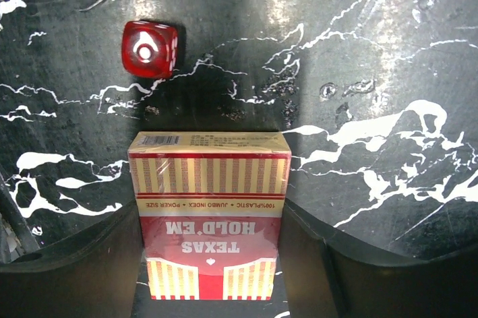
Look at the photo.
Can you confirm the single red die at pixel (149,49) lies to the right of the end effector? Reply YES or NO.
NO

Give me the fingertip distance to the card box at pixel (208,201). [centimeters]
The card box at pixel (208,201) is 2.4 centimeters away.

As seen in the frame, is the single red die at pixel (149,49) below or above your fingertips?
In the frame, the single red die at pixel (149,49) is above the fingertips.

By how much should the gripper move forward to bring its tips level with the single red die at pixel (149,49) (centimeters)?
1.4 centimeters.

